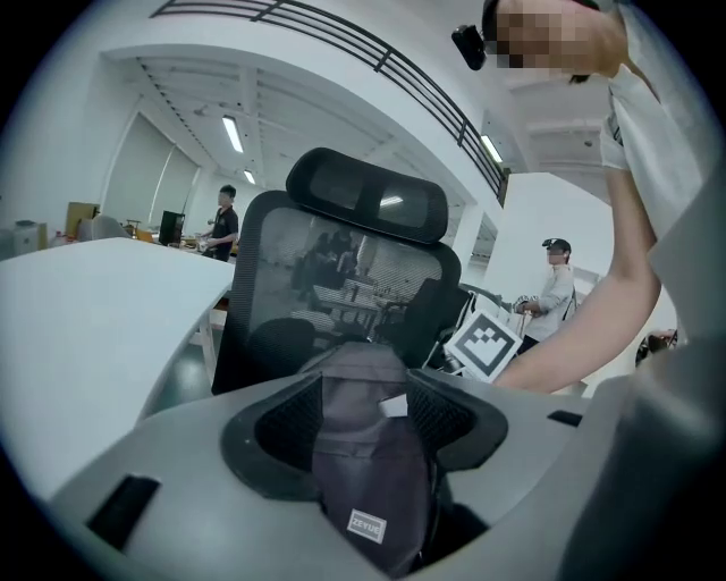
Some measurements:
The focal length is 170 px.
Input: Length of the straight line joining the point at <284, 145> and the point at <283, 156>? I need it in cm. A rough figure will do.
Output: 47 cm.
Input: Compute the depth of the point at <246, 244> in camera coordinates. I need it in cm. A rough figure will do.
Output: 32 cm.
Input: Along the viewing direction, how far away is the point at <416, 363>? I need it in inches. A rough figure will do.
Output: 16 in.
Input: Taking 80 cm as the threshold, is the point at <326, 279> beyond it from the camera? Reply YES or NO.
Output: NO.
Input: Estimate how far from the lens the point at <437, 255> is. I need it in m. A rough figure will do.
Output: 0.38 m.
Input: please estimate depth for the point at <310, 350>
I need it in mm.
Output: 366 mm.
